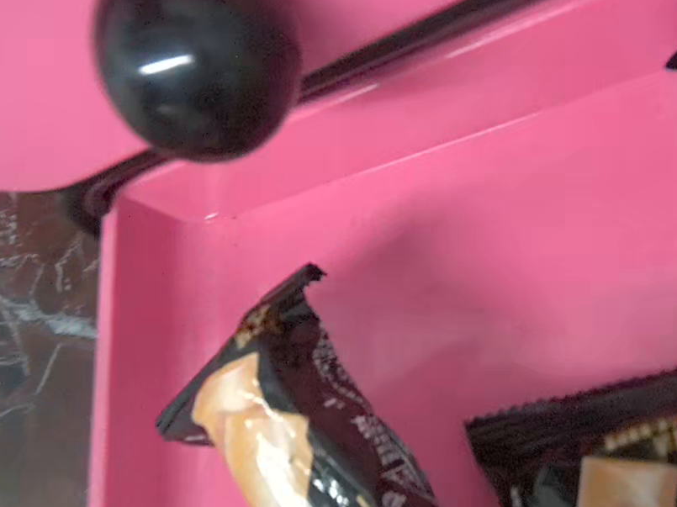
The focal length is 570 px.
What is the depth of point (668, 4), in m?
0.12
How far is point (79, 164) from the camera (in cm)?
13.4
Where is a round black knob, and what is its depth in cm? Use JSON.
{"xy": [198, 54], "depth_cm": 7.7}
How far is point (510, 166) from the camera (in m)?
0.15
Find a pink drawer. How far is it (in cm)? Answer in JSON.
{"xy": [562, 211], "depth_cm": 14.1}
